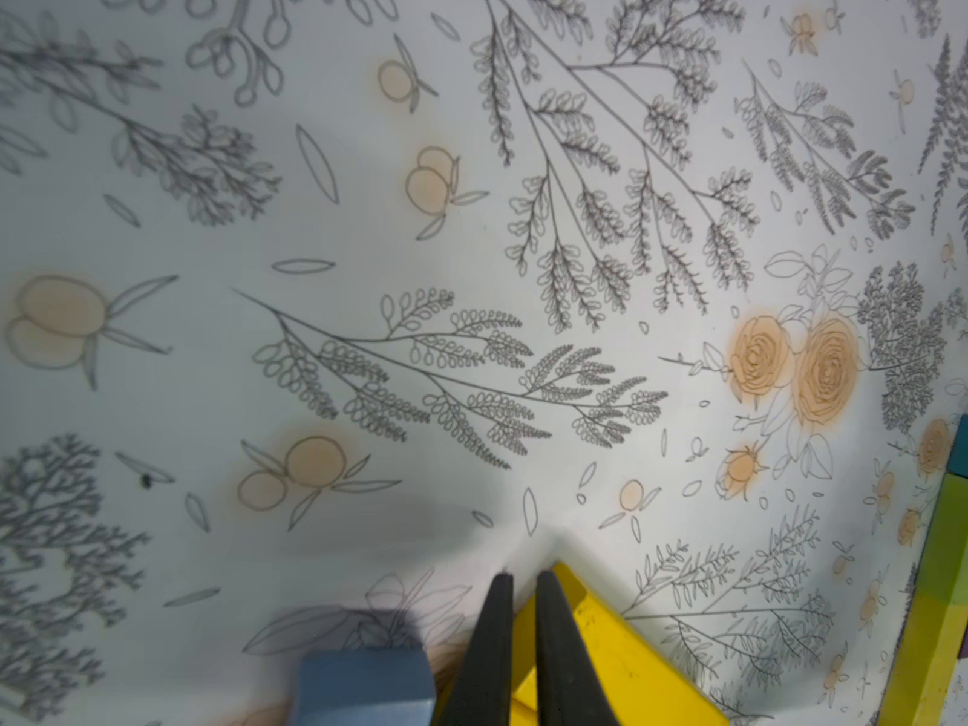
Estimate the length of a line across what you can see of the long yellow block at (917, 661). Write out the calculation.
Physical size ≈ 2.9 cm
Endpoints: (897, 655), (952, 672)
Size in pixels = √((952 - 897)² + (672 - 655)²) = 58 px
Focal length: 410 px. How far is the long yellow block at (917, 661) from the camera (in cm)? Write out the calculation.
Distance = focal length × physical size / size in pixels = 410 × 2.9 / 58 = 20.5 cm
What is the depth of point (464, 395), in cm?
9.9
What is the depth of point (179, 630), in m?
0.082
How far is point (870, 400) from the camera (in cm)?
17.4
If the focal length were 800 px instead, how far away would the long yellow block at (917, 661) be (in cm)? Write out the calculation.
Distance = focal length × physical size / size in pixels = 800 × 2.9 / 58 = 40.0 cm
